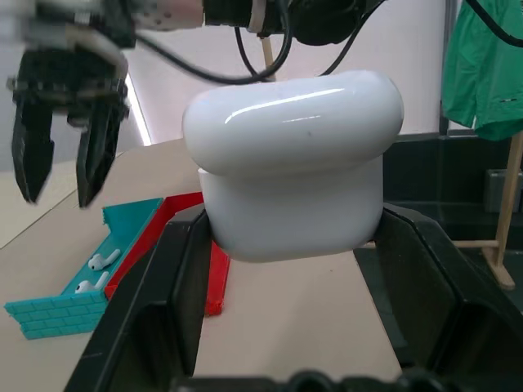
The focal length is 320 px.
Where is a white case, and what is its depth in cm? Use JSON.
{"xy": [294, 163], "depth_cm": 7.3}
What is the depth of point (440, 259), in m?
0.065
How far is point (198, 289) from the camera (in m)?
0.078
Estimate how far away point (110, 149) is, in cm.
22.5
